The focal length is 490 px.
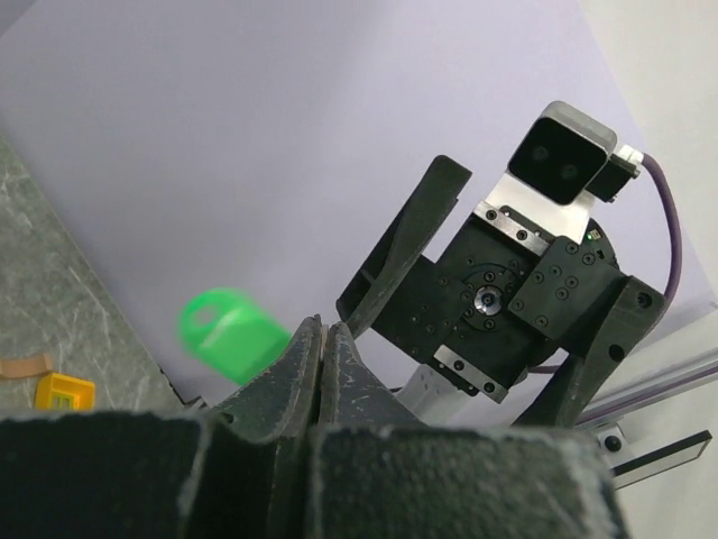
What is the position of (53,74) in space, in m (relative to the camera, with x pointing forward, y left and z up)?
(0.801, 0.517, 0.329)

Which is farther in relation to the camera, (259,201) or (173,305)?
(173,305)

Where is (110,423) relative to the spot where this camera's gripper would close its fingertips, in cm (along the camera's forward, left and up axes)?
(-11.5, 0.8, 0.7)

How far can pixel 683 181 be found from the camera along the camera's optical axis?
76.5 cm

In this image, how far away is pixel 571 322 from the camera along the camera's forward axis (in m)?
0.255

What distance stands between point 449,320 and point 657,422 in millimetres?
852

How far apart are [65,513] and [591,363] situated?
0.231 m

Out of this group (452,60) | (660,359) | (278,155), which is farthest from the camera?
(660,359)

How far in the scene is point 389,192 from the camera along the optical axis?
30.31 inches

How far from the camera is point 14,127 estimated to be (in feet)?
2.734

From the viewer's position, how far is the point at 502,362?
271mm

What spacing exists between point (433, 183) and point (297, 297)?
0.601m

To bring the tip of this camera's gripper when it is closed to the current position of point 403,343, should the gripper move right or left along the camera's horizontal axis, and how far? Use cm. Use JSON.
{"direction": "right", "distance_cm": 3.4}

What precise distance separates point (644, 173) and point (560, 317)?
61.8cm

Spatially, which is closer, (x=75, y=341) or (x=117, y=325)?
(x=75, y=341)

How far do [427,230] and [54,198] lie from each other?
85.0 cm

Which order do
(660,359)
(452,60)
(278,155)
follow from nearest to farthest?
(452,60)
(278,155)
(660,359)

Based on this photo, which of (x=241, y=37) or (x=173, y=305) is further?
(x=173, y=305)

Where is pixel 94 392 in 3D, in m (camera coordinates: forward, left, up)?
(0.719, 0.400, -0.186)

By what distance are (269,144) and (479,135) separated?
328 millimetres

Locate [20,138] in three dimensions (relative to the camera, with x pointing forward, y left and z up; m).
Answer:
(0.837, 0.599, 0.231)

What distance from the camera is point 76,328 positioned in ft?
2.451

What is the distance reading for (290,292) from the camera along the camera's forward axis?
0.832 meters

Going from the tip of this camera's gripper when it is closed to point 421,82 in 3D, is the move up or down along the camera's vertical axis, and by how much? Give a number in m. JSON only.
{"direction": "up", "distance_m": 0.297}

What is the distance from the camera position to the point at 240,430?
0.229 feet

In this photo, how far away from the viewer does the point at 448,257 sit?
0.279 meters

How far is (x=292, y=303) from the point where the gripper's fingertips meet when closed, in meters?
0.697
